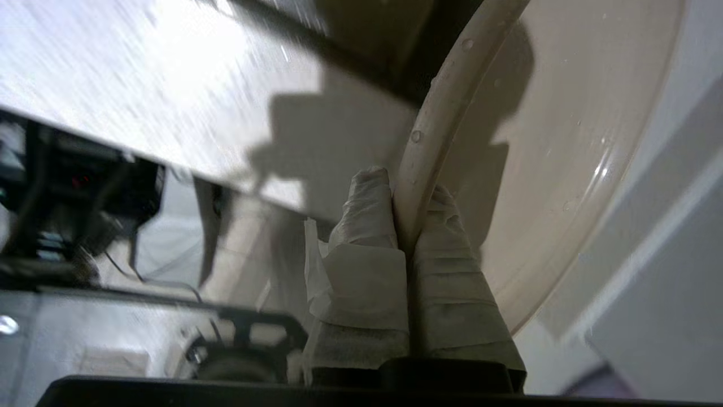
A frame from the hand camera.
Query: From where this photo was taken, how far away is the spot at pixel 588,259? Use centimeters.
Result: ~35.9 cm.
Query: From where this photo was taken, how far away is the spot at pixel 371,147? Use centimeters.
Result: ~26.1 cm.
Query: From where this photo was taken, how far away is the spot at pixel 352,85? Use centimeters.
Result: ~24.1 cm.
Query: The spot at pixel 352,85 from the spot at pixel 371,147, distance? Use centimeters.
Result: ~4.5 cm.
